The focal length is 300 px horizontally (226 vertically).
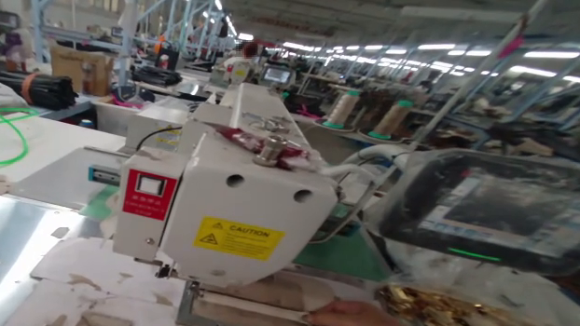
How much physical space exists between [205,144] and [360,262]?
17.94 inches

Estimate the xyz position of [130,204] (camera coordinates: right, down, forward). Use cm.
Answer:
(-11.8, 3.8, 20.5)

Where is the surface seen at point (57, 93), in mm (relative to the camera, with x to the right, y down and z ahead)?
(-962, -434, 1146)

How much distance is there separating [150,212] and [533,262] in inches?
17.36

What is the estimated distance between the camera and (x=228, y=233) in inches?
8.73

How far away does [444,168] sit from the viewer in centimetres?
37.2

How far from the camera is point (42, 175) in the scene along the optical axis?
507 mm

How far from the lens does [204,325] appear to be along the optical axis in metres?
0.288

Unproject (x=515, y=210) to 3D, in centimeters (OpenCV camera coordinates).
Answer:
(21.9, 7.4, 40.9)

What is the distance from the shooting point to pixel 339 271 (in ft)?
1.718

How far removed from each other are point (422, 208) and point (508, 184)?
0.076m

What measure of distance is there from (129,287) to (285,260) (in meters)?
0.218

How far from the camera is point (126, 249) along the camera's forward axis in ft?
0.752

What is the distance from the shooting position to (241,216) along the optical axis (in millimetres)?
217

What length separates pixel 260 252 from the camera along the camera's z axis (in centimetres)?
23.4

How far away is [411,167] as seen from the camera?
0.384 meters
